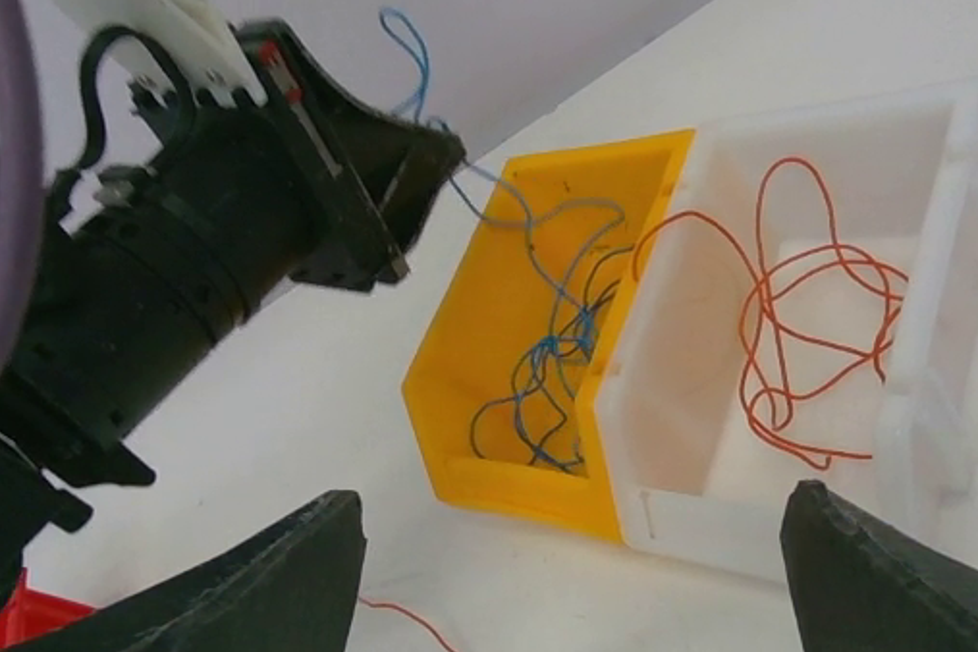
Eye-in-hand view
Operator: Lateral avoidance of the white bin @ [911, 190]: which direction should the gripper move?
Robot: Left
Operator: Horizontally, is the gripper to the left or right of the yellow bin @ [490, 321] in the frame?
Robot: Right
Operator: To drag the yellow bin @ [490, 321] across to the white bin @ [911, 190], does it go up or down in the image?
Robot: Up
